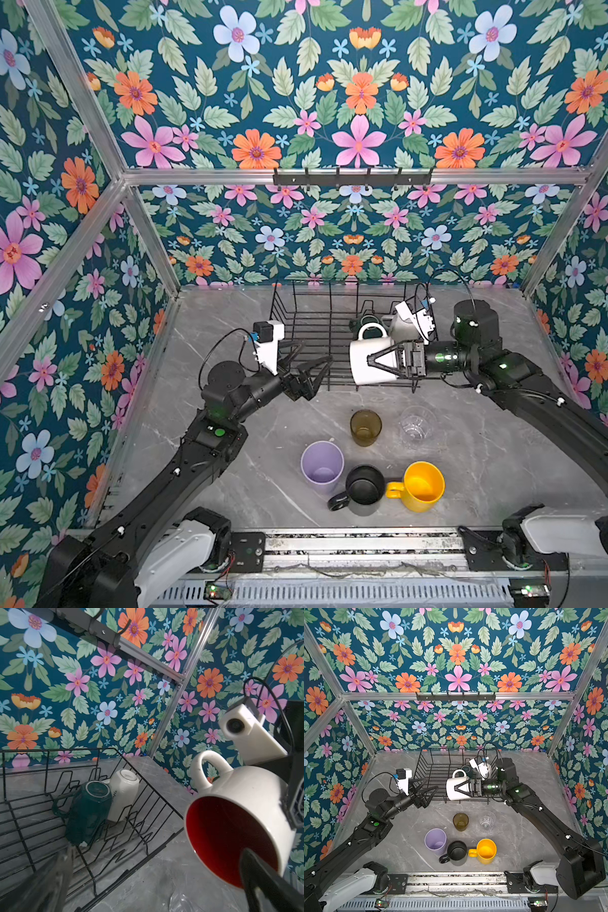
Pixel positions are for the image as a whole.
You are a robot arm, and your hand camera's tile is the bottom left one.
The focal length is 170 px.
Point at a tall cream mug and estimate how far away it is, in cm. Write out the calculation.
Position in the image: (124, 794)
Endpoints: (119, 769), (125, 816)
Span in the image = √((125 − 119)² + (816 − 769)²) = 47 px
Actual span ≈ 11.7 cm
Depth = focal length × actual span / span in the image = 170 × 11.7 / 47 = 42.3 cm
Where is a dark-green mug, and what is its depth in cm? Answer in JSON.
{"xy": [89, 811], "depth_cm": 32.1}
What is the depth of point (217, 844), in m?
0.17
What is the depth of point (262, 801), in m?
0.13
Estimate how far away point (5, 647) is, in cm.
35.8
